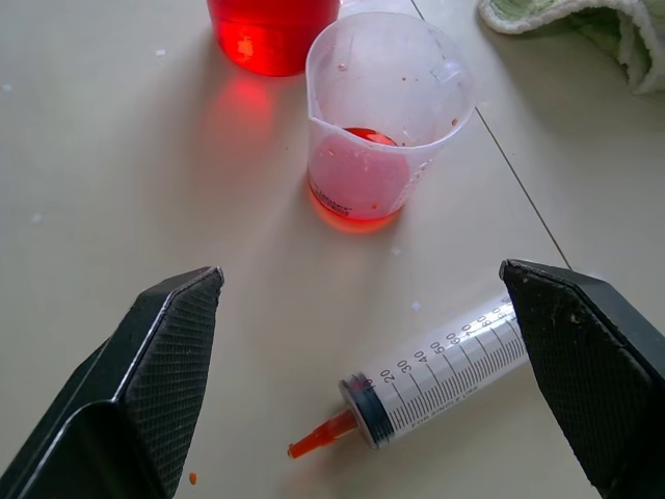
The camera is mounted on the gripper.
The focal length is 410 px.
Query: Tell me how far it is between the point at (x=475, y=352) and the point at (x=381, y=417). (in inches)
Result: The distance is about 2.3 in.
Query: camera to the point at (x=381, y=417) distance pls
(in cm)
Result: It's roughly 19.0 cm from the lens.
